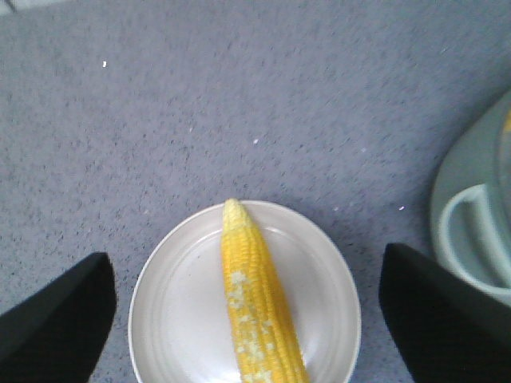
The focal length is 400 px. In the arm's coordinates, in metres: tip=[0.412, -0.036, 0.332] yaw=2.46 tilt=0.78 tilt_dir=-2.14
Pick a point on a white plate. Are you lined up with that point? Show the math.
White plate: at (178, 326)
Going straight down, the gripper lands at: (268, 315)
Offset right in the picture ≈ -0.080 m
Offset up in the picture ≈ -0.007 m
Picture right, in the arm's axes = (cos(yaw), sin(yaw)) = (cos(2.46), sin(2.46)) = (-0.777, 0.630)
Picture up, in the arm's axes = (-sin(yaw), cos(yaw)) = (-0.630, -0.777)
Move = offset right * picture right + offset up * picture up = -0.080 * (-0.777, 0.630) + (-0.007) * (-0.630, -0.777) = (0.067, -0.045) m
New position = tip + move = (0.412, -0.036) + (0.067, -0.045) = (0.479, -0.081) m
Length of the move = sqrt(0.067^2 + (-0.045)^2) = 0.081 m
Lined up (within 0.02 m)? 0.081 >= 0.02, so no
